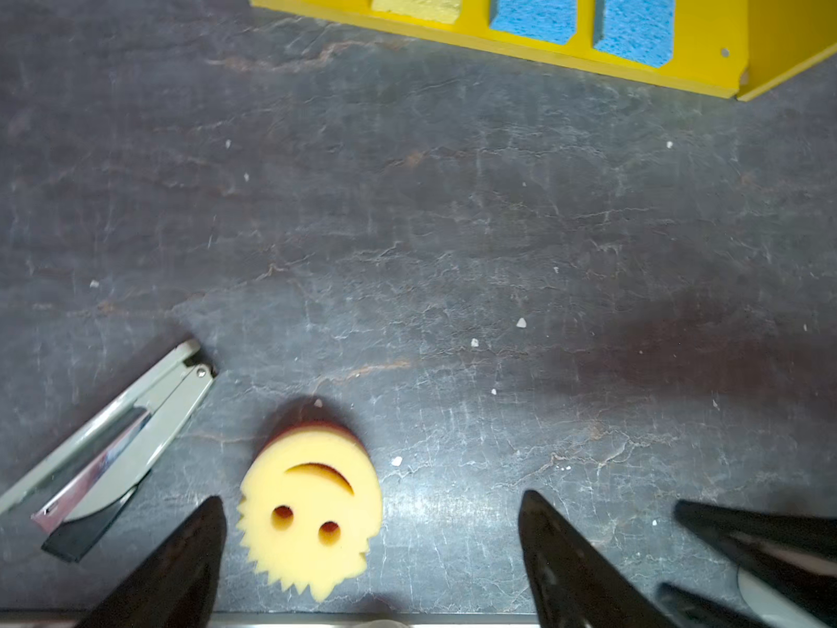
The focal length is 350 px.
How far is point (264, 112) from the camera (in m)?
0.29
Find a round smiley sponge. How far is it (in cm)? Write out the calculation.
Position in the image: (311, 506)
Edge pixels: (241, 483), (378, 532)
Size in the image = √((378 - 241)² + (532 - 483)²) = 145 px
True size ≈ 10.1 cm
Depth = focal length · true size / size in the image = 350 · 10.1 / 145 = 24.4 cm
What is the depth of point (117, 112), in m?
0.28
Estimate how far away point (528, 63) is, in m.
0.34
